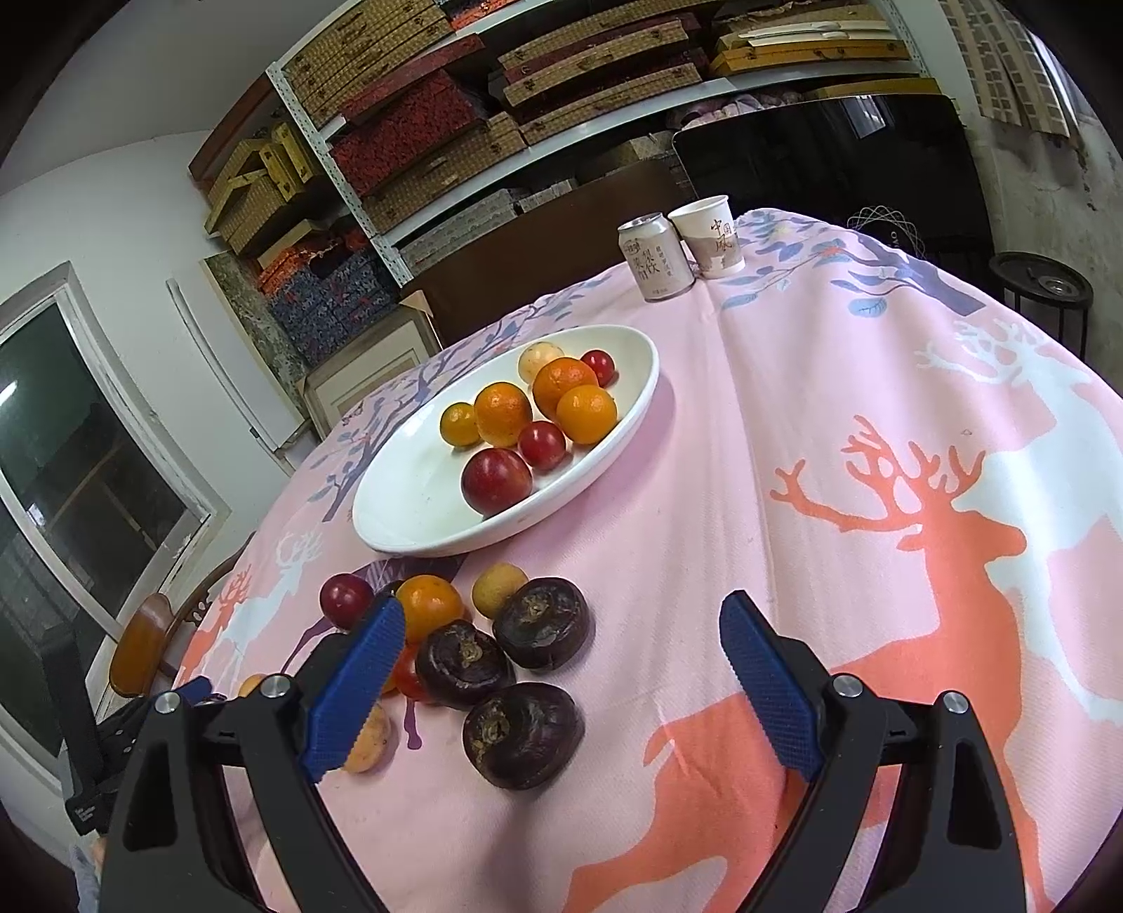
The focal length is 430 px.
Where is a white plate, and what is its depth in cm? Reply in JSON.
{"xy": [411, 508], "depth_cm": 32.0}
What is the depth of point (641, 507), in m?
0.221
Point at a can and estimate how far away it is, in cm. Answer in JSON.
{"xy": [649, 239], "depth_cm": 39.6}
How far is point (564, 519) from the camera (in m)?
0.244
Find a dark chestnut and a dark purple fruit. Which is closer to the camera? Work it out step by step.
Dark chestnut: at (524, 733), depth ≈ 13.3 cm
Dark purple fruit: at (544, 622), depth ≈ 17.0 cm
Depths: 13.3 < 17.0
Answer: dark chestnut
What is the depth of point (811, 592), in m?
0.135
